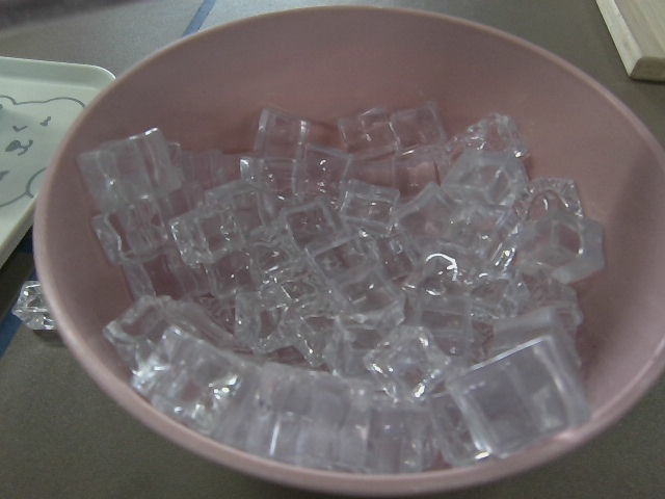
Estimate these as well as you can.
Estimate the distance from the camera to point (627, 463). Answer in centimeters. Just the number.
19.3
Is point (436, 465) in excess of 30 centimeters from the lens?
nope
What depth would a depth sensor at the camera report for point (168, 414), in centimeters? Just the number.
10.8
Of point (650, 97) and point (59, 468), which one is farther from the camera?
point (650, 97)
Tell me how far into the scene point (24, 389) sits, measured from the camera. Answer in centimeters. Just the number.
20.8
distance from camera to point (95, 340), in centimeters? Just the number.
12.3
Give the 3D distance separating point (436, 465) and point (59, 468). Answer in centimeters. Just the number.
15.3
